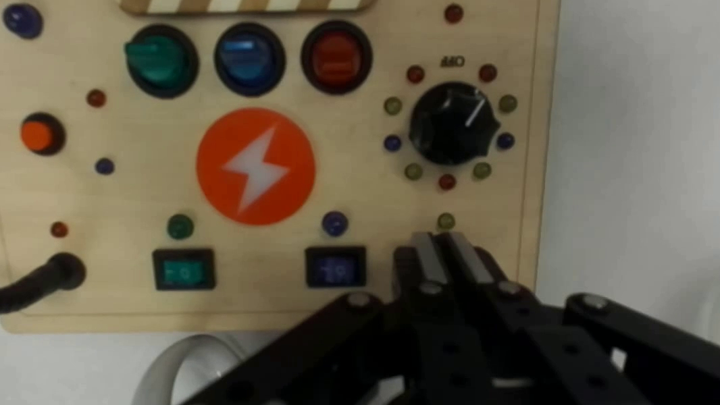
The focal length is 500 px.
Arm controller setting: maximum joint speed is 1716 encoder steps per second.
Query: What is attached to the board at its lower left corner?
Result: A black cable
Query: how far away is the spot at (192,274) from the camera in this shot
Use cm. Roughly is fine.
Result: ~17cm
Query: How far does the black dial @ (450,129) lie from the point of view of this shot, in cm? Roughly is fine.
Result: ~15cm
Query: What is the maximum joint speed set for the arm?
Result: 1716 encoder steps per second
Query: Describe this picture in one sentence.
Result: A black robot gripper reaches over a light wooden board fitted with coloured switches, small lights, a rotary knob and a round lightning bolt emblem, lying on a white surface.
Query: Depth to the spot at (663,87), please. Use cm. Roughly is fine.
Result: ~19cm
